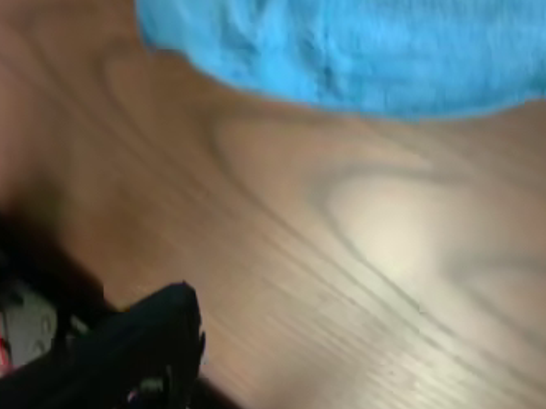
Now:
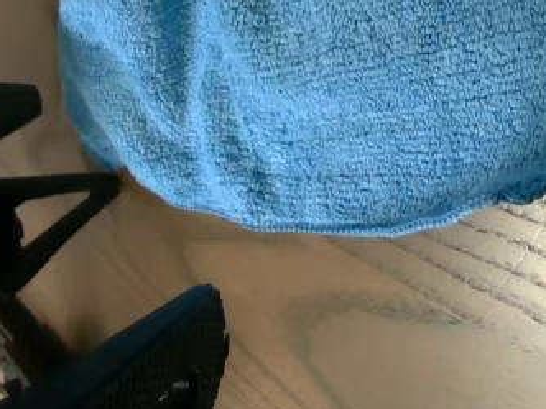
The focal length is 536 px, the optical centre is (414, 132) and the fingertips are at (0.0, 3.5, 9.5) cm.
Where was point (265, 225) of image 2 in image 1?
[327, 105]
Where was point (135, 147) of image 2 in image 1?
[215, 32]
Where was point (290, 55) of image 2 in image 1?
out of view
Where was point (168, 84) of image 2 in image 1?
out of view
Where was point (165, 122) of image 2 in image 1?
[243, 19]
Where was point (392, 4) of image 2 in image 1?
out of view
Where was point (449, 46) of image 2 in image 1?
[502, 20]
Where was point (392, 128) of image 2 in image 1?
[447, 58]
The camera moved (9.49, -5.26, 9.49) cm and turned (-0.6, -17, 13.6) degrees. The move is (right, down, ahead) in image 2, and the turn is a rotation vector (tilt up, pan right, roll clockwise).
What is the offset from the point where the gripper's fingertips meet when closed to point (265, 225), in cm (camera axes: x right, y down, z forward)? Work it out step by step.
Match in image 1: (327, 105)
Lens distortion: small
With the camera's turn undone = (327, 105) rotated by (0.6, 17, -13.6) degrees = (481, 102)
Shift in x = 481 - 265 = 216 px
Pixels from centre = 481 - 414 = 67 px
Depth = (focal length × move right - pixels from centre × move ahead) / shift = (536 × 9.49 - 67 × 9.49) / 216 = (5086.64 - 635.83) / 216 = 4450.81 / 216 = 20.6 cm
Right of the camera = (x - centre x) × depth / focal length = (265 - 414) × 20.6 / 536 = -5.7 cm
Down from the camera = (y - centre y) × depth / focal length = (225 - 132) × 20.6 / 536 = 3.6 cm
Offset = (right, down, depth) - fingertips = (-5.7, 3.6, 20.6) - (0.0, 3.5, 9.5) = (-5.7, 0.1, 11.1) cm
If I closed now, would that point be between the fingertips? no
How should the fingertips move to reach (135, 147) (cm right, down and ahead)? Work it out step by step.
Match in image 1: (215, 32)
Lens distortion: small
With the camera's turn undone = (215, 32) rotated by (0.6, 17, -13.6) degrees = (364, 61)
Shift in x = 364 - 135 = 229 px
Pixels from centre = 364 - 414 = -50 px
Depth = (focal length × move right - pixels from centre × move ahead) / shift = (536 × 9.49 - (-50) × 9.49) / 229 = (5086.64 - (-474.5)) / 229 = 5561.14 / 229 = 24.3 cm
Right of the camera ≈ -12.8 cm
Down from the camera ≈ 0.7 cm
Offset = (right, down, depth) - fingertips = (-12.8, 0.7, 24.3) - (0.0, 3.5, 9.5) = (-12.8, -2.8, 14.8) cm
If I closed now, would that point be between the fingertips? no
